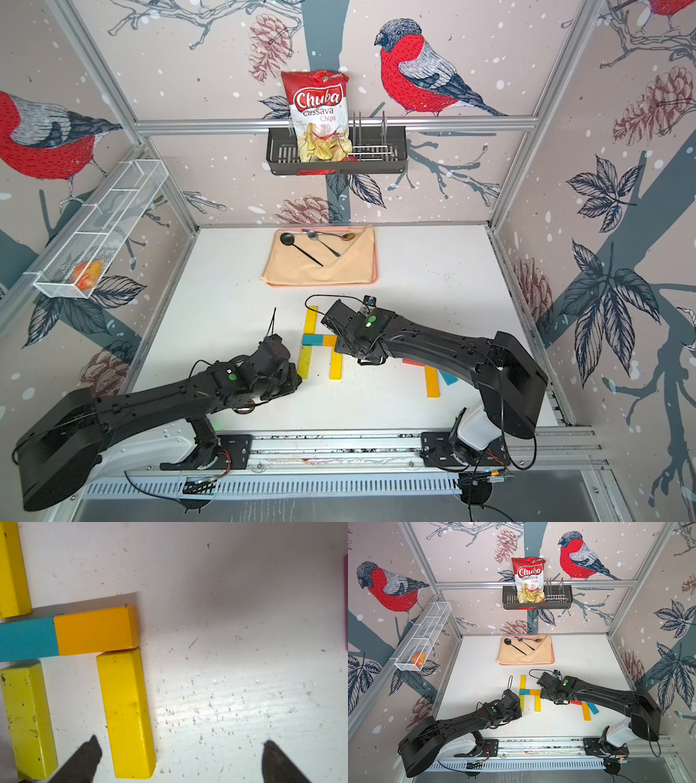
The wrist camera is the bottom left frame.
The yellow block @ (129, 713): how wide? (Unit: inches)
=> 1.3
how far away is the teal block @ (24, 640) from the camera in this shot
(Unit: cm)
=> 18.0
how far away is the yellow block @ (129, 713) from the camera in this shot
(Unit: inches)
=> 6.7
